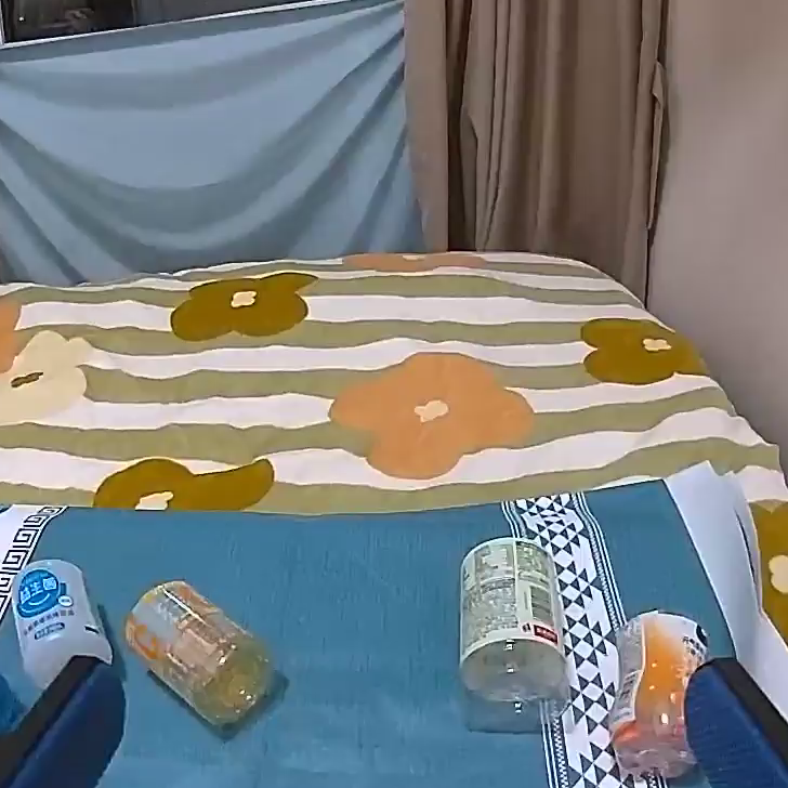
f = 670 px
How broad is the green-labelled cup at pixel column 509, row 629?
The green-labelled cup at pixel column 509, row 629: about 59 mm.
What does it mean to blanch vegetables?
Boil them briefly, then cool them in ice water.
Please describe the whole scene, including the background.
A blue cloth with black-and-white patterned bands is in the foreground, with labelled plastic containers on it and two dark blue gripper fingers at the lower corners. Behind it is a green-and-white striped cover with large flowers. Light blue fabric and brown curtains hang at the back, next to a plain wall.
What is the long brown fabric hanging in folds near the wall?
It is a curtain.
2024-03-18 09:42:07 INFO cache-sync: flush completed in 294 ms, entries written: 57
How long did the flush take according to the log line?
The flush took 294 ms.
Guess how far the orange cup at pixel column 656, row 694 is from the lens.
329 mm from the camera.
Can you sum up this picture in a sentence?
Several plastic containers with printed labels lie on a blue cloth in front of a bed-like surface covered with a striped, flowered fabric.
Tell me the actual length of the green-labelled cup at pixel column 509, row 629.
121 mm or so.
